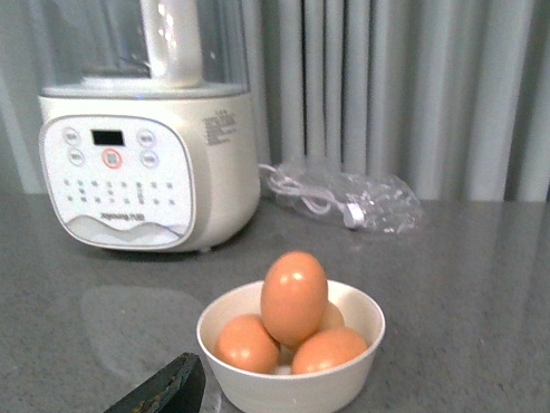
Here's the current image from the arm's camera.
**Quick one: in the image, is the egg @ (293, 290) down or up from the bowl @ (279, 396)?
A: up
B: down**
A

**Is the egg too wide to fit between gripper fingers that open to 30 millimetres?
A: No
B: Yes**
B

